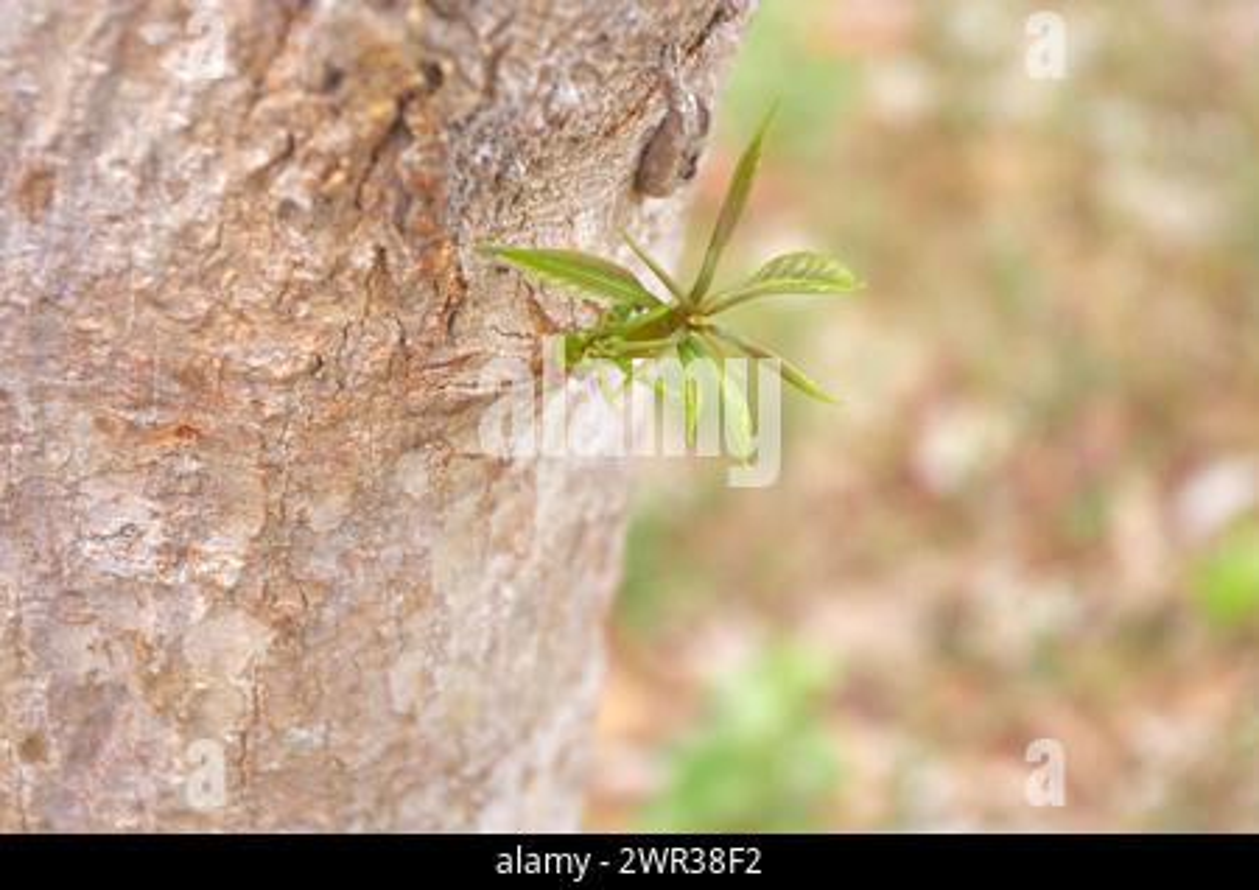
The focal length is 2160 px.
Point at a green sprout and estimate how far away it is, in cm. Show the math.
Location: (684, 306)
Edges: (485, 253), (860, 284)
Span in the image = sqrt((860 - 485)**2 + (284 - 253)**2) = 376 px
True span ~ 9.9 cm
Distance from the camera = focal length * true span / span in the image = 2160 * 9.9 / 376 = 56.9 cm
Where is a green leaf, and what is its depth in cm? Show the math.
Location: (731, 208)
Edges: (695, 300), (770, 110)
Span in the image = sqrt((770 - 695)**2 + (300 - 110)**2) = 204 px
True span ~ 5.5 cm
Distance from the camera = focal length * true span / span in the image = 2160 * 5.5 / 204 = 58.2 cm
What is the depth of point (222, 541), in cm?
59.4
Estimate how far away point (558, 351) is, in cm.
59.0
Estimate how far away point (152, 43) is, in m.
0.506
